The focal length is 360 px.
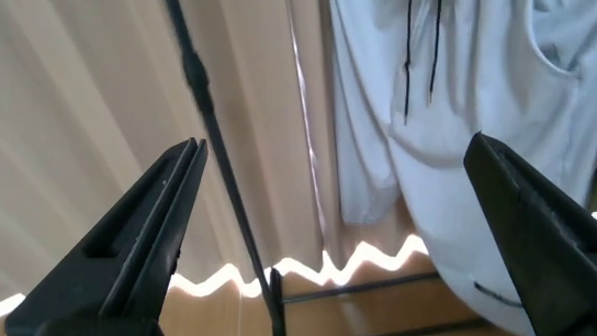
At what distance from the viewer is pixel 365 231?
1.014m

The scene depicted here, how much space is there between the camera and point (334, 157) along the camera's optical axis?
0.806 m

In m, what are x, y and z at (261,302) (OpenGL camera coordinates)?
(-0.109, -0.401, -1.062)

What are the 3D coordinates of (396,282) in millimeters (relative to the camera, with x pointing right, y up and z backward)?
(291, -340, -1043)

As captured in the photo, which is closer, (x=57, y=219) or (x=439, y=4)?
(x=439, y=4)

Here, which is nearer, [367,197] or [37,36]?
[37,36]

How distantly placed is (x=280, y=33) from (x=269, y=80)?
3.94 inches

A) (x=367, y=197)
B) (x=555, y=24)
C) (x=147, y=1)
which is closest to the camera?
(x=555, y=24)

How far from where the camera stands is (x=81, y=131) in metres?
0.759

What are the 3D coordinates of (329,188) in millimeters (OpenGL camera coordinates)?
(77, -49, -869)

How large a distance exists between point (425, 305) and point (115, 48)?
0.973 m

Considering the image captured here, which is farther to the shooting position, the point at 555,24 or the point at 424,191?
the point at 424,191

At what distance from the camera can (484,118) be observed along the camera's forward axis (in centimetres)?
47.4

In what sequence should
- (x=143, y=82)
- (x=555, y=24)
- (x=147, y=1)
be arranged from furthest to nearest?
(x=143, y=82)
(x=147, y=1)
(x=555, y=24)

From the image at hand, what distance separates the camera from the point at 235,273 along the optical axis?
1133 mm

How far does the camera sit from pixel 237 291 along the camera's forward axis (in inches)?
43.63

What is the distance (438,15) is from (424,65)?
0.082 m

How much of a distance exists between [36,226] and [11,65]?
0.460m

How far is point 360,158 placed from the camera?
0.767m

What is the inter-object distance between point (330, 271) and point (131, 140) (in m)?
0.694

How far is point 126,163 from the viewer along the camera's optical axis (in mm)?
794

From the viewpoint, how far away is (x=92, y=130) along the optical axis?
0.744 meters

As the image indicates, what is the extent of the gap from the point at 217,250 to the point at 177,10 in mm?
788
